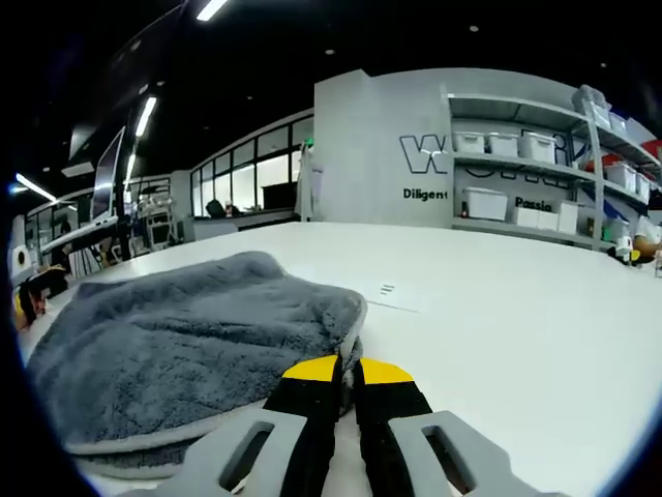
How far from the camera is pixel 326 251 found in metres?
0.429

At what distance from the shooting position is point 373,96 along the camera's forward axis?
2.146 m

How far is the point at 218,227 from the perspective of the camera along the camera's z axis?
6.904 ft

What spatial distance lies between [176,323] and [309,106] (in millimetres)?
4145

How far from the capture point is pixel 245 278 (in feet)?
0.720

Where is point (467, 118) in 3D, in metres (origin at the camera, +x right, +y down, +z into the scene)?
(1.343, -1.519, 1.725)

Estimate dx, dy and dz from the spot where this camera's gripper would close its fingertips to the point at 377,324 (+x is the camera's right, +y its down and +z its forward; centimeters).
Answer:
(1.7, -0.1, 4.5)

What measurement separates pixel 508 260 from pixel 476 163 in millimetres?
1850

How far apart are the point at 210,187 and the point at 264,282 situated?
20.562 feet

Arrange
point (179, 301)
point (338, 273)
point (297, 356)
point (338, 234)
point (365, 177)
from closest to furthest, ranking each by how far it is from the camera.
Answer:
point (297, 356)
point (179, 301)
point (338, 273)
point (338, 234)
point (365, 177)

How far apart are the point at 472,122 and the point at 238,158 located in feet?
15.437

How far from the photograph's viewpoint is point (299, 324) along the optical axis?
144 millimetres

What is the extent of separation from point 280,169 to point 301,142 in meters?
0.676

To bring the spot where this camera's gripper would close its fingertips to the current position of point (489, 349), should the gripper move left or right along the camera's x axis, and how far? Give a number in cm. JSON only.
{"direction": "right", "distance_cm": 9.5}

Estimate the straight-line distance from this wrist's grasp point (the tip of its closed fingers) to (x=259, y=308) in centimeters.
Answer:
8.7

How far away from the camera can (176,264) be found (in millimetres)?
370

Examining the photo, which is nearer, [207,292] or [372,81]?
[207,292]

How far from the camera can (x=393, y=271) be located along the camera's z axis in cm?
29.6

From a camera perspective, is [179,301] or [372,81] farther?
[372,81]

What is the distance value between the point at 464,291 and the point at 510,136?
77.24 inches

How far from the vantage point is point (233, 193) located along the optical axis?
4.595 metres

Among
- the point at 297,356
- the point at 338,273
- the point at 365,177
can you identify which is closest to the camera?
the point at 297,356

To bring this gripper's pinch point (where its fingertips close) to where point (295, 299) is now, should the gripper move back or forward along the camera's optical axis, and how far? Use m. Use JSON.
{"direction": "forward", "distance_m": 0.048}

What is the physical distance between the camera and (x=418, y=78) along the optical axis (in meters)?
1.845

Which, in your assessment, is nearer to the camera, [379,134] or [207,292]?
[207,292]

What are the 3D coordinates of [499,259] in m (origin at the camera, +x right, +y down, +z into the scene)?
(0.290, 0.001, 0.332)

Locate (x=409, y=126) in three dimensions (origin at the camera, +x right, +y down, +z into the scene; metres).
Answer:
(0.760, -1.517, 2.105)
